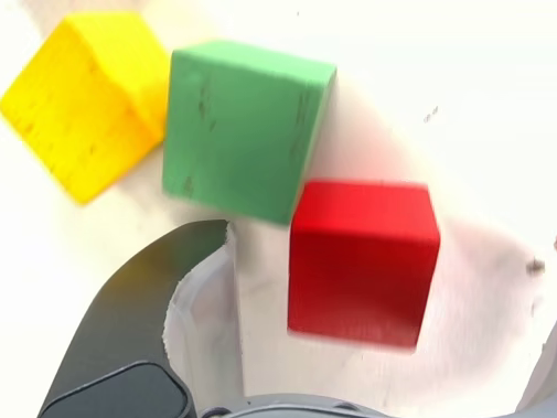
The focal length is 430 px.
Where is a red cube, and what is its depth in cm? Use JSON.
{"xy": [361, 260], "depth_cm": 12.1}
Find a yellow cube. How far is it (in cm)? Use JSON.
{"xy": [85, 100], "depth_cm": 12.0}
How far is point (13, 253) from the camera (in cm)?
21.7
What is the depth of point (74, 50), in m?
0.114
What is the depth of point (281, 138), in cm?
11.1
